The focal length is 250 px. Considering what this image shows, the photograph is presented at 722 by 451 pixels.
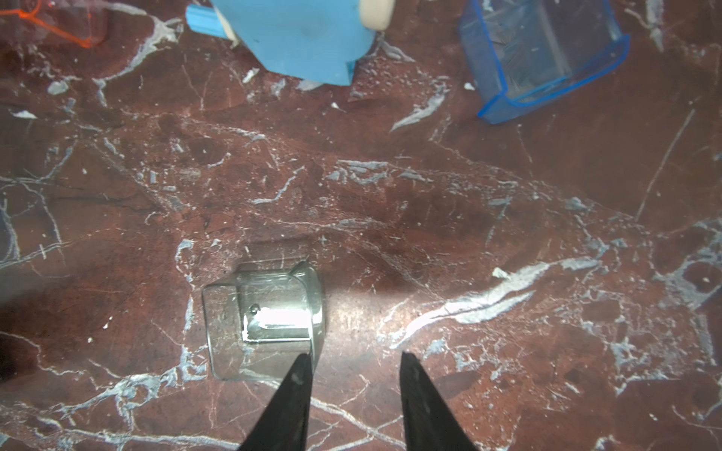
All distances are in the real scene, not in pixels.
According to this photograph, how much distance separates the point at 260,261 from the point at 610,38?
0.226 m

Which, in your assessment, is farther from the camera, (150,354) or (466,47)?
(150,354)

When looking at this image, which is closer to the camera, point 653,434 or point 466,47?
point 466,47

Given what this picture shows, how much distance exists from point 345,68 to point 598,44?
5.40 inches

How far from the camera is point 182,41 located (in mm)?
146

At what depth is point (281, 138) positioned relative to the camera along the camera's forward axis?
149 millimetres

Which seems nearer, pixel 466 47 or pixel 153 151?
pixel 466 47

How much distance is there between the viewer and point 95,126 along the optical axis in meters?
0.154

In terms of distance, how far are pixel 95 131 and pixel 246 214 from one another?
0.339ft

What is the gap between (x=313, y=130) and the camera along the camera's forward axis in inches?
5.80

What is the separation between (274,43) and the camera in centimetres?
10.8

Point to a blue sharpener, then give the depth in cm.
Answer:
(297,34), 9.8 cm

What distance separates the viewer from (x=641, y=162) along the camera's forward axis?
0.459 feet

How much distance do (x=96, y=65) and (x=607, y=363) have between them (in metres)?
0.347

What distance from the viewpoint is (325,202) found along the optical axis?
0.151 metres

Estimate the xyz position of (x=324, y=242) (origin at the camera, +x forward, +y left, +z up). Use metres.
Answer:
(0.154, 0.018, -0.011)

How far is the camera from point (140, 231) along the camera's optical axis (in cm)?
15.9

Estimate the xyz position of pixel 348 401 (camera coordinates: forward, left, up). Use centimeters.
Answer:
(16.3, 0.4, -10.7)

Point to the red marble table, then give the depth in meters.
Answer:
[488,187], 0.145 meters
